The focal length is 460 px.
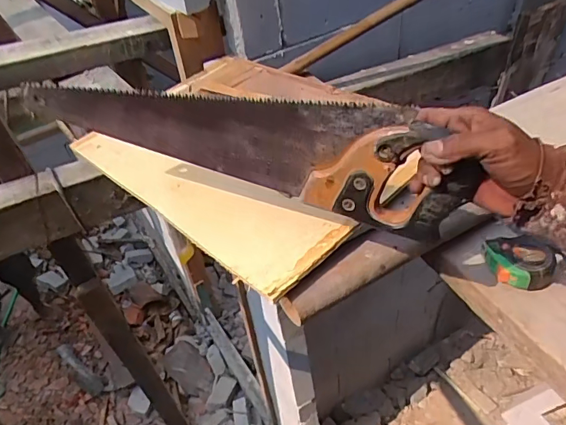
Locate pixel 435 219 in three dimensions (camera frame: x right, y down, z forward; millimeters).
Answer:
(133, 6, 402)

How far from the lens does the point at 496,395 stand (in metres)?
2.350

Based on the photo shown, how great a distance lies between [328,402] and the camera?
2293 millimetres

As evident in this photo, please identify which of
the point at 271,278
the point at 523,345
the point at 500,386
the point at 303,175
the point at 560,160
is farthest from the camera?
the point at 500,386

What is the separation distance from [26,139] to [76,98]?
69.8cm

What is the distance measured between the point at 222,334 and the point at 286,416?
79.0cm

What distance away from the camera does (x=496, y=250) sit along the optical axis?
0.586m

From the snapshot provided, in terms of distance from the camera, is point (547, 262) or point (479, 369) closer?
point (547, 262)

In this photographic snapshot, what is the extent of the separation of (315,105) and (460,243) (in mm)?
343

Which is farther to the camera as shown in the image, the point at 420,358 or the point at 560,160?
the point at 420,358

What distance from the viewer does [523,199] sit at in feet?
1.145

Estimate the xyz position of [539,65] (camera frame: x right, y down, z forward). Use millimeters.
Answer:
(880, -503, 1574)

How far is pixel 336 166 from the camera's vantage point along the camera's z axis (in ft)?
1.369

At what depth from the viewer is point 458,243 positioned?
62.8 cm

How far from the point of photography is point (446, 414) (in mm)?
2282

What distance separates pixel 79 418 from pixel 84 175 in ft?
6.980

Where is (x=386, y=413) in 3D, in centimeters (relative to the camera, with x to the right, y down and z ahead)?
(51.3, 99.9, 228.4)

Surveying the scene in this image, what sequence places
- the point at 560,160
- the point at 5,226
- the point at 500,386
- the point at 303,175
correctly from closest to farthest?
the point at 560,160 → the point at 303,175 → the point at 5,226 → the point at 500,386

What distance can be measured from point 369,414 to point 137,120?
7.103 ft

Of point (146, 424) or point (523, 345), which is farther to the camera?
point (146, 424)

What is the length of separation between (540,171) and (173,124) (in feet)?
1.105

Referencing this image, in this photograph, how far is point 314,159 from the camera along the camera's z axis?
42.9 cm

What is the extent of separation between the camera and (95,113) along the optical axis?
505 millimetres
